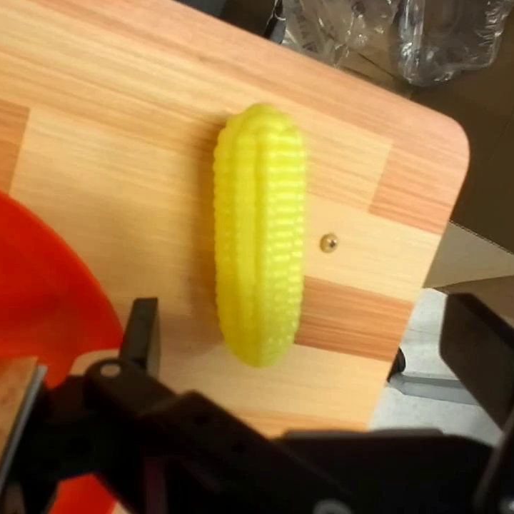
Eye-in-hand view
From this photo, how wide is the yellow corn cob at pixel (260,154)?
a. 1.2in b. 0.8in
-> a
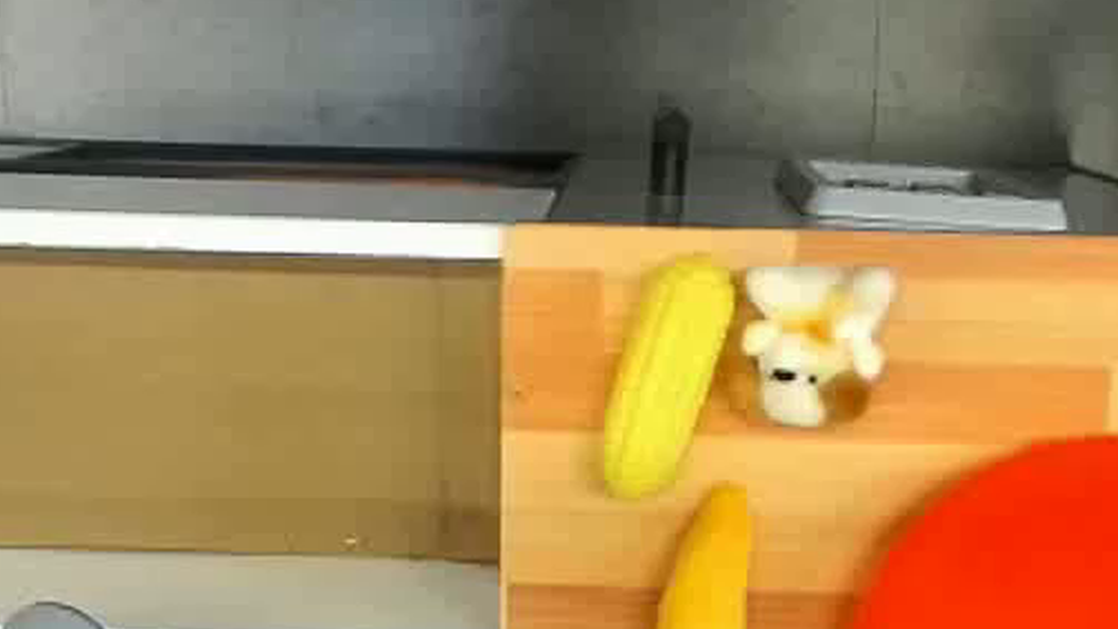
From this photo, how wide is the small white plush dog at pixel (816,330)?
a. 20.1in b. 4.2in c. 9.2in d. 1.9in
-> d
